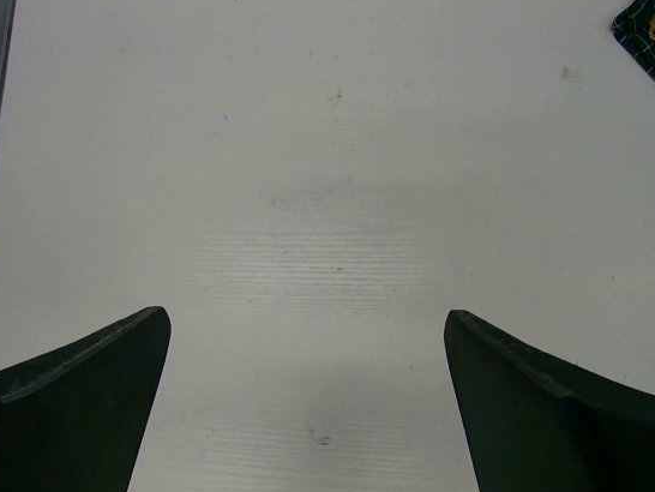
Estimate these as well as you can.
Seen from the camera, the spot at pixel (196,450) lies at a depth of 34 cm.
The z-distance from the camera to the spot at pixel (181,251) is 37 cm.
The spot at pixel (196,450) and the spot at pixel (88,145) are 26 cm apart.
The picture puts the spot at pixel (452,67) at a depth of 40 cm.
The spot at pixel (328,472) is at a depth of 34 cm.
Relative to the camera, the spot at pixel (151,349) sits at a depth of 13 cm.
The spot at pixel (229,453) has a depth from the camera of 34 cm.
